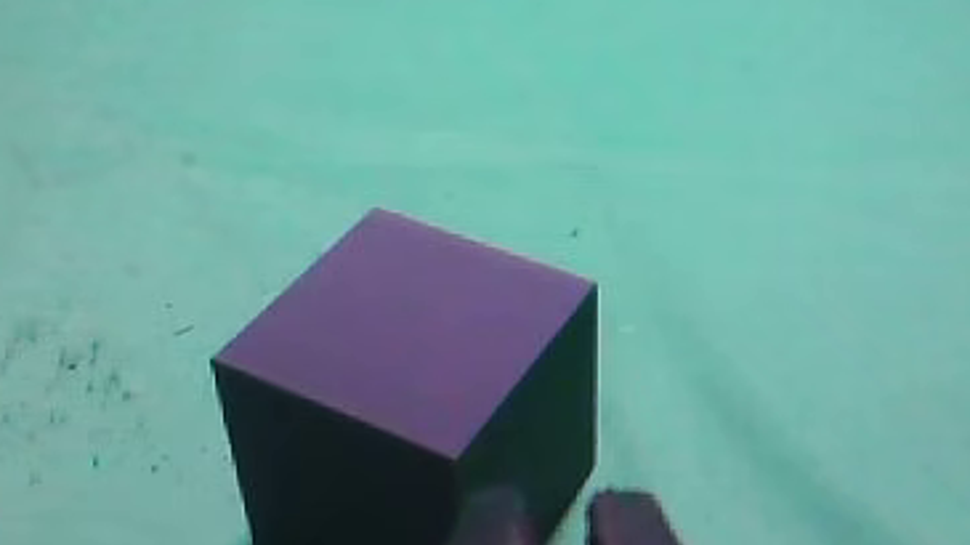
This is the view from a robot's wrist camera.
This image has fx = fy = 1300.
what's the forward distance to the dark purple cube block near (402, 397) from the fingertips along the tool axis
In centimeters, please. Around 10.5 centimeters to go.
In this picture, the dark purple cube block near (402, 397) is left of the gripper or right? Going by the photo, left.
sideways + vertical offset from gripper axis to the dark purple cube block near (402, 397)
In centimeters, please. You'd move 2.5 centimeters to the left and 5.9 centimeters down.
